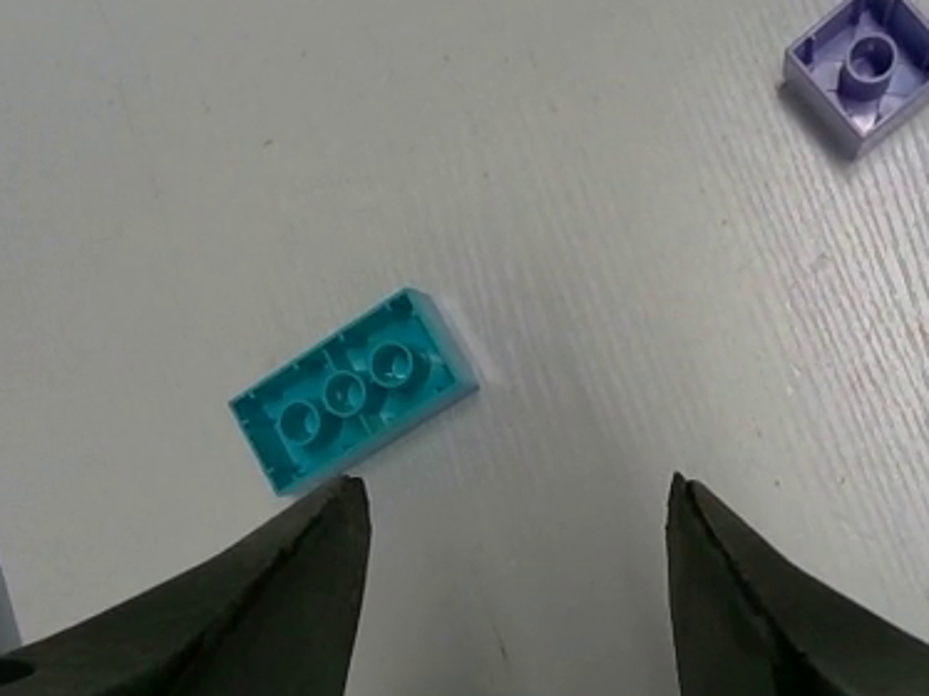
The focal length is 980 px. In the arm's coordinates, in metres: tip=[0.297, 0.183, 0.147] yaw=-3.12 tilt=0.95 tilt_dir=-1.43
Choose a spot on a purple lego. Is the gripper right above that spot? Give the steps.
Purple lego: at (873, 60)
Where the gripper would land: (614, 475)
Error right in the image ≈ 0.071 m
Error up in the image ≈ 0.110 m
Image right, in the arm's axes = (cos(yaw), sin(yaw)) = (cos(-3.12), sin(-3.12)) = (-1.000, -0.022)
Image up, in the arm's axes = (-sin(yaw), cos(yaw)) = (0.022, -1.000)
Move = error right × image right + error up × image up = 0.071 × (-1.000, -0.022) + 0.110 × (0.022, -1.000) = (-0.069, -0.112) m
Goal = tip + move = (0.297, 0.183) + (-0.069, -0.112) = (0.228, 0.071) m
Distance to move = √((-0.069)² + (-0.112)²) = 0.132 m
Lined up (within 0.02 m)? 0.132 ≥ 0.02, so no
